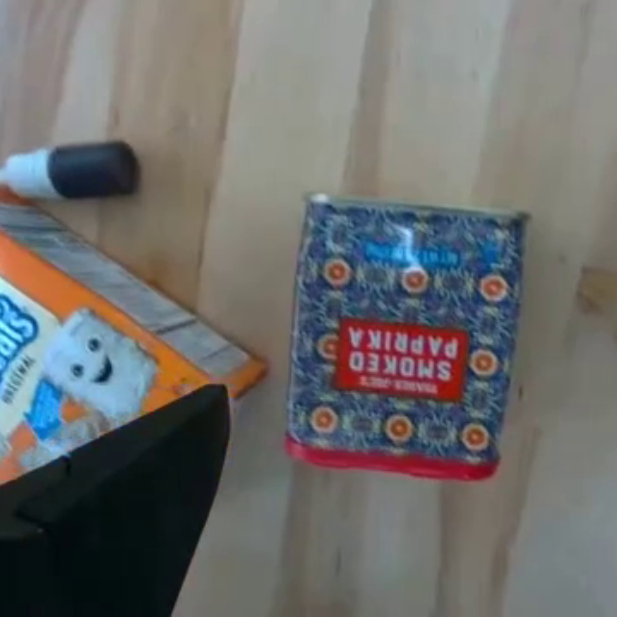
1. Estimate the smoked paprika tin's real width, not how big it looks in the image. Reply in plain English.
Edge to edge, the smoked paprika tin spans 63mm.
